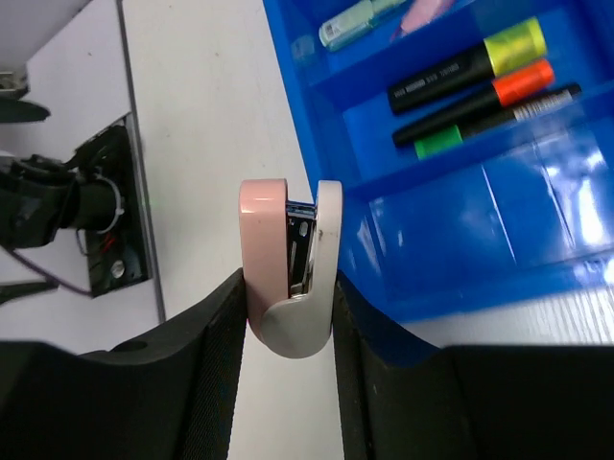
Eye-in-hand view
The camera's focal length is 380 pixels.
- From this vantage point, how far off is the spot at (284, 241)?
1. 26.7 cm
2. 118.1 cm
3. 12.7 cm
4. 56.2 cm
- 3. 12.7 cm
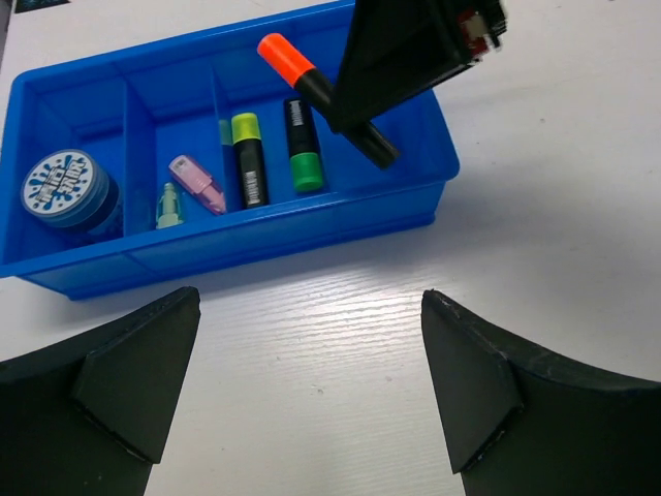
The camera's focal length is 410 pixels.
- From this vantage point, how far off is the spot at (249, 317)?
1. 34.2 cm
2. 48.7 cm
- 1. 34.2 cm
